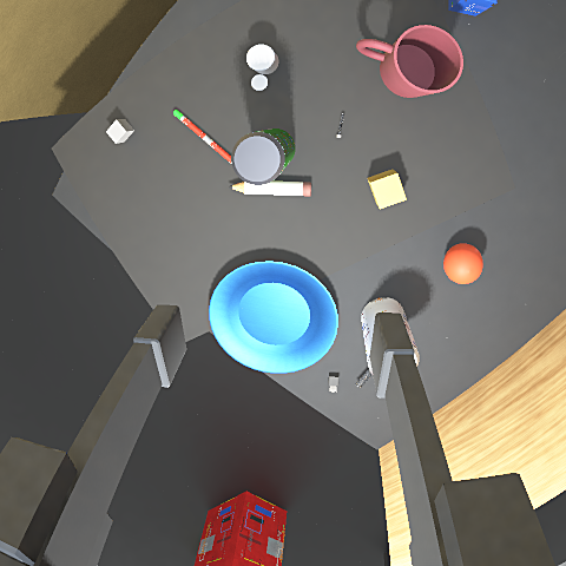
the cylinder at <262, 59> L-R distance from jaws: 5.0 cm left.
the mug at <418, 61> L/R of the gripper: Right.
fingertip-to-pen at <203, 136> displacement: 13.5 cm left, 3.8 cm up, 38.6 cm forward.
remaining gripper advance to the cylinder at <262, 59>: 35.2 cm.
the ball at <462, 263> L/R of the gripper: Right.
